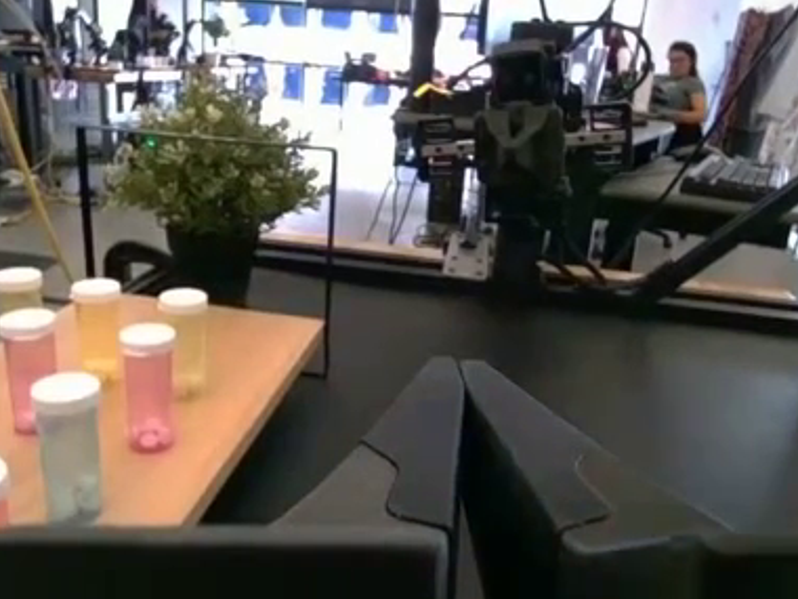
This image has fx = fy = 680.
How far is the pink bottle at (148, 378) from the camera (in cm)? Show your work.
True size ~ 6.4 cm
Opposite edges: (148, 324), (148, 450)
Size in pixels = 450 - 324 = 126 px
Distance = focal length * true size / size in pixels = 680 * 6.4 / 126 = 34.5 cm
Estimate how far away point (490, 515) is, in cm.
8.1
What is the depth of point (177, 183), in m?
0.586
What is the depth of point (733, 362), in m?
0.615
